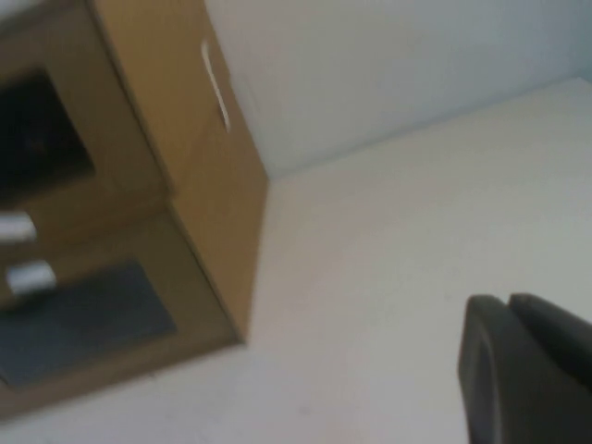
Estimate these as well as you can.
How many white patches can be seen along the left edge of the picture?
Two
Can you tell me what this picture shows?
A blurry view of a brown, box-like structure with dark panels standing on a pale surface near a light wall, with a dark object poking in at the lower right.
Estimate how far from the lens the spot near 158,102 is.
approx. 0.450 metres
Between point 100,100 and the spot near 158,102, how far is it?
approx. 0.065 metres
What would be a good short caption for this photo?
Brown boxy structure on a pale surface
